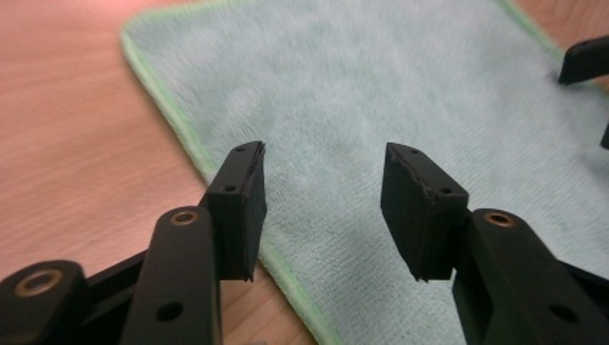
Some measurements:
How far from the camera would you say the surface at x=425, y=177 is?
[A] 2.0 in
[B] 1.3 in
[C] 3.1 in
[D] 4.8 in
C
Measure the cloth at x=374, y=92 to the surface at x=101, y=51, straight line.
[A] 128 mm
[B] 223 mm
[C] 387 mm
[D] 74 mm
A
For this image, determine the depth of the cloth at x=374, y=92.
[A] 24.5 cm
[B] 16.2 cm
B
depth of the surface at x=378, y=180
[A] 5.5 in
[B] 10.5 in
A
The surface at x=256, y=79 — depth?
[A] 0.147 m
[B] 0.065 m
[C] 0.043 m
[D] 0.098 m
A
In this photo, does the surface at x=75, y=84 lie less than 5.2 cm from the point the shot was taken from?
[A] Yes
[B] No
B
